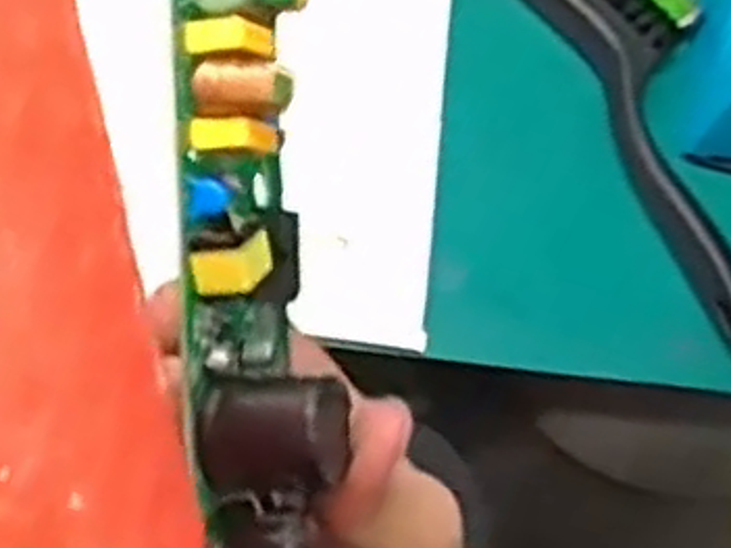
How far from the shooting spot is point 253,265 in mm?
258

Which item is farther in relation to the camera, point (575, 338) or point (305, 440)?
point (575, 338)

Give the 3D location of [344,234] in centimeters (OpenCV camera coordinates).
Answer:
(-0.8, -1.4, 47.7)

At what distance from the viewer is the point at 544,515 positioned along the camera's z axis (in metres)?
1.12

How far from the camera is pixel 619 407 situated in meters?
1.20

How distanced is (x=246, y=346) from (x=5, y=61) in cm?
14.3

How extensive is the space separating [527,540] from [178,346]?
3.031 ft

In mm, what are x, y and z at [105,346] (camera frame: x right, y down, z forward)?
(-31, 9, 149)

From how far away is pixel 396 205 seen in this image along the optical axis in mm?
487

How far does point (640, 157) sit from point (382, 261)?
0.11 m

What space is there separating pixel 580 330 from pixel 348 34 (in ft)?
0.51

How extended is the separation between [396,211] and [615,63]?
11.1 cm

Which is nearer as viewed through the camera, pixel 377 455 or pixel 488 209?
pixel 377 455

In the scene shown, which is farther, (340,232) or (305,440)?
(340,232)

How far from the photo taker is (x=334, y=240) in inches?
18.62

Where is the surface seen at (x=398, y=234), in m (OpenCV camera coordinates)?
(0.012, -0.014, 0.479)

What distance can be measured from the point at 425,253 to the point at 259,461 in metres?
0.23

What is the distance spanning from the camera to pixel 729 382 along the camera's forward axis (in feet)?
1.56

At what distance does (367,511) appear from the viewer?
10.71 inches

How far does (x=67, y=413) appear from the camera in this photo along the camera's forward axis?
14.4 cm

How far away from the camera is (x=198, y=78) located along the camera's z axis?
0.26 m
